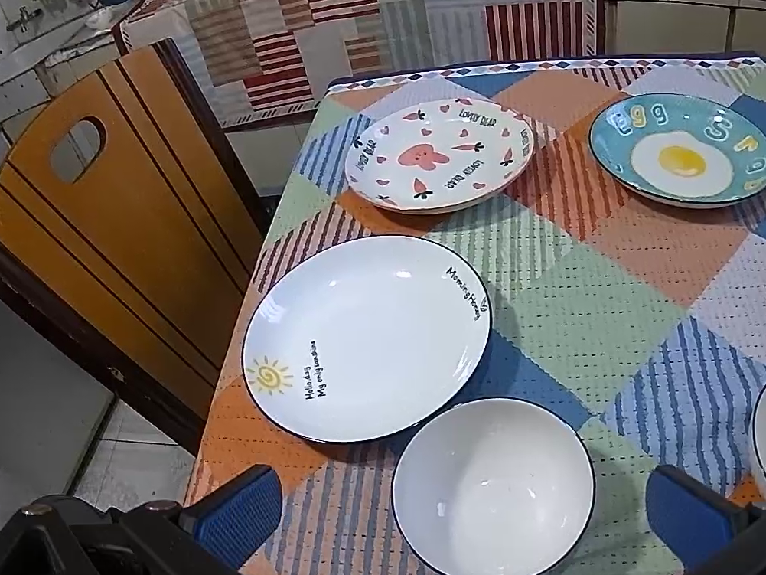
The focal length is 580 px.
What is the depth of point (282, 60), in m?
1.390
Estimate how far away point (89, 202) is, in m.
0.538
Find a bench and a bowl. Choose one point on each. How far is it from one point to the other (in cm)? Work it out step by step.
Bench: pixel (604, 293), depth ≈ 46.8 cm
Bowl: pixel (493, 492), depth ≈ 37.1 cm
Offset in the image plane ≈ 17.1 cm
Depth offset = 46.8 - 37.1 = 9.7 cm
Straight-line distance = √(offset in the image plane² + depth offset²) = √(17.1² + 9.7²) = 19.7 cm
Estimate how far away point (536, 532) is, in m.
0.350
